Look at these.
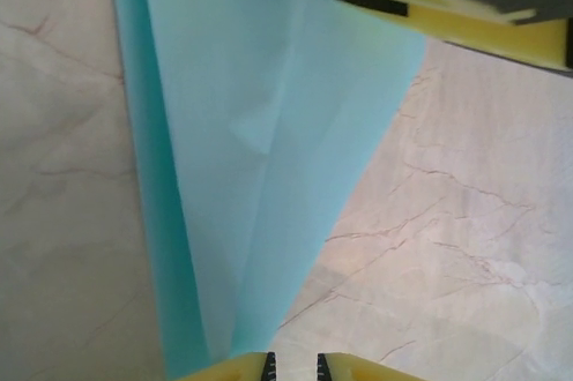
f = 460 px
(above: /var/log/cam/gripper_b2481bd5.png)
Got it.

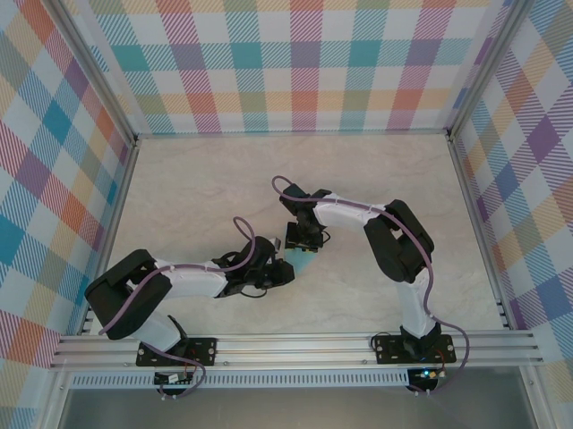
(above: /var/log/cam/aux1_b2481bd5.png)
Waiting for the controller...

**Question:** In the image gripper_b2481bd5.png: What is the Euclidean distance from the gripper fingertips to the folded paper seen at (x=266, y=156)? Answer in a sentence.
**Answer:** The gap from the gripper tips to the folded paper seen at (x=266, y=156) is around 1.9 inches.

